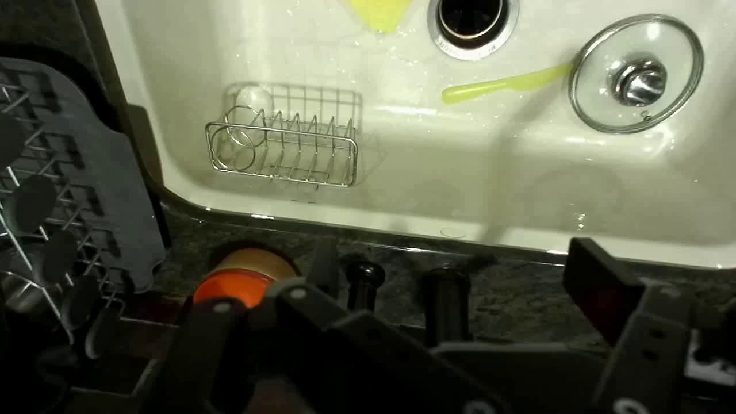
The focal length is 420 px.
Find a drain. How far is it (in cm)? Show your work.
Pixel: (471, 23)
Opposite edges: (429, 29), (512, 29)
Size in pixels = 512 - 429 = 83 px
Real size ≈ 10.3 cm
Depth = focal length * real size / size in pixels = 420 * 10.3 / 83 = 52.1 cm
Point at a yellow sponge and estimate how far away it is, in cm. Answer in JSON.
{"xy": [382, 19], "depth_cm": 54.5}
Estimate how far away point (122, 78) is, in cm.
42.7
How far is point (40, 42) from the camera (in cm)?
39.3
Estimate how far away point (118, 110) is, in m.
0.434
